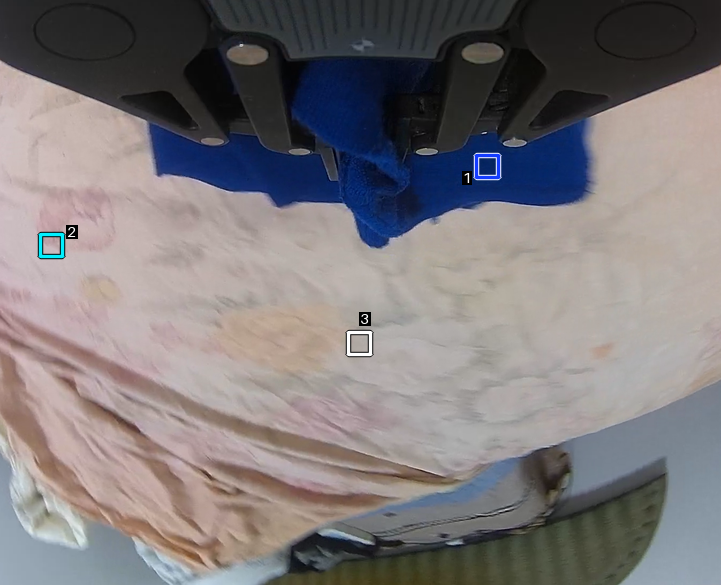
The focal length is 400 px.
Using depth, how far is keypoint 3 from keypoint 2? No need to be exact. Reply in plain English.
Taking depth into account, keypoint 3 and keypoint 2 are 10 inches apart.
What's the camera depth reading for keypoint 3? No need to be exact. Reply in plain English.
Measured from the camera, keypoint 3 is 13 inches away.
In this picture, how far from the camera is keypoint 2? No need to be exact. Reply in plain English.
The distance from the camera to keypoint 2 comes out to 10 inches.
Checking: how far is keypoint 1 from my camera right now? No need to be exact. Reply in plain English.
The camera sees keypoint 1 at a depth of 7 inches.
